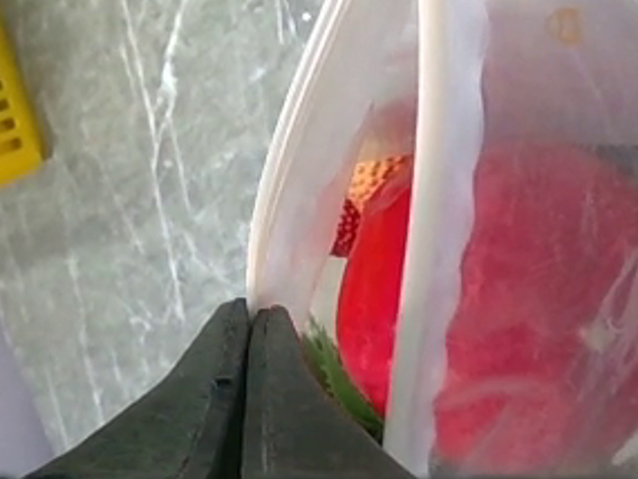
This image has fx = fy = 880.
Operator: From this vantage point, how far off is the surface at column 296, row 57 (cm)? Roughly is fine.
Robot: 43 centimeters
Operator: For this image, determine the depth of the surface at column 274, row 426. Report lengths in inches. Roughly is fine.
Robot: 4 inches
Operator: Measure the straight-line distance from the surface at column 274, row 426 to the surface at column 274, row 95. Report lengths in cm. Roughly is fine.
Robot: 37 centimeters
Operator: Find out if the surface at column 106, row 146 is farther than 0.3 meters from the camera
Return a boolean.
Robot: True
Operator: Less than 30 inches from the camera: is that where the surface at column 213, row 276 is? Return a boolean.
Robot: True
